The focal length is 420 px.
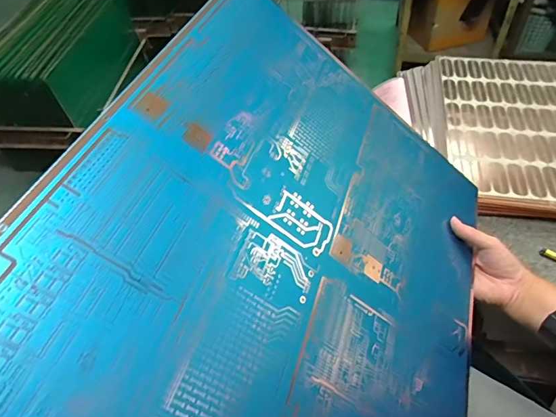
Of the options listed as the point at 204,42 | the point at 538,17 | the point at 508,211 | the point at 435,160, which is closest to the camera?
the point at 204,42

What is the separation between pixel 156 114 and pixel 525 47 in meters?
2.354

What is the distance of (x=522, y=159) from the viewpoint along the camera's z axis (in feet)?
2.304

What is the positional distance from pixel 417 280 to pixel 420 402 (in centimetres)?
11.5

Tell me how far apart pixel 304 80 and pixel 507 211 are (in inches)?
17.18

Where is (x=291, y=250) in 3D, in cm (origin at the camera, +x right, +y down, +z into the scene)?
(1.2, 3.4, 34.6)

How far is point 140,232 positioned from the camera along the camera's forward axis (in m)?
0.281

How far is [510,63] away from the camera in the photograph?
35.78 inches

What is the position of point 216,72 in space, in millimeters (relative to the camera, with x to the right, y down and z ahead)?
(-53, -120, 370)

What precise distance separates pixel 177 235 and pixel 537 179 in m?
0.659

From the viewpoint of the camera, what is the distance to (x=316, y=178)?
1.301 feet

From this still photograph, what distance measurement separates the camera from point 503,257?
1.571 feet

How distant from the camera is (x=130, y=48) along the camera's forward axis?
5.633ft

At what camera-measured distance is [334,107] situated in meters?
0.450

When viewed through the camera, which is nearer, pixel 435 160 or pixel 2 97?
pixel 435 160

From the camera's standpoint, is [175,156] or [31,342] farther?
[175,156]

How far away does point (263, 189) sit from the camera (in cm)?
35.7

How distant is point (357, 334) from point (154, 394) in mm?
175

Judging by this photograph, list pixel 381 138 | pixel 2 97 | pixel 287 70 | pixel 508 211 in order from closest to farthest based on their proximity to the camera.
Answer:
pixel 287 70, pixel 381 138, pixel 508 211, pixel 2 97

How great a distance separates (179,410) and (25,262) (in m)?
0.122

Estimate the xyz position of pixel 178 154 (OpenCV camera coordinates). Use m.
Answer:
(-0.074, -0.040, 0.319)

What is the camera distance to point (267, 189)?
358mm

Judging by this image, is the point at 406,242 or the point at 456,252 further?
the point at 456,252
